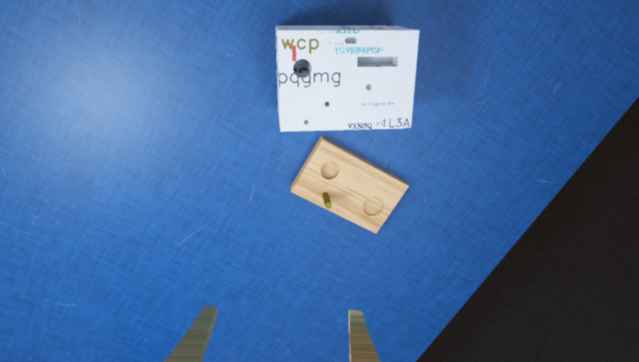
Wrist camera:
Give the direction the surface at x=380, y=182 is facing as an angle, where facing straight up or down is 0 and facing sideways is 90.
0°
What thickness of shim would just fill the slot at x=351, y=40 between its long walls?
5 mm
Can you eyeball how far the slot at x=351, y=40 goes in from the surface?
7 mm
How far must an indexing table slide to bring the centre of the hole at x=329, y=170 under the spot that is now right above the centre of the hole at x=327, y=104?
82 mm
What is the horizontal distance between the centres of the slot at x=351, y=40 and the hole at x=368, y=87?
39 mm
